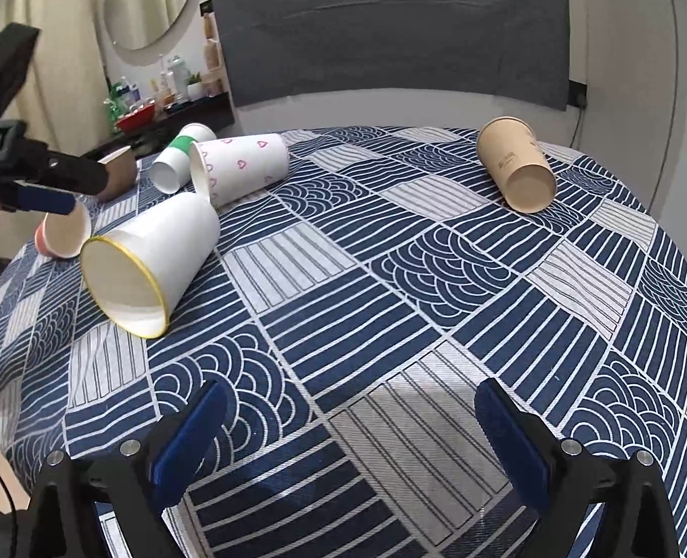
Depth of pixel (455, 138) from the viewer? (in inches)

15.8 inches

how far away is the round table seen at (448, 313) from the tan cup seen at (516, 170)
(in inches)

5.6 inches

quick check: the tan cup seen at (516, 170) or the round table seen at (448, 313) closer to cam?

the round table

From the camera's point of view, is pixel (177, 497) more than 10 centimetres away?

no

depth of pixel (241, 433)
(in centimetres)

12.1 centimetres

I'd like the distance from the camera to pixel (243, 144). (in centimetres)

26.5 centimetres

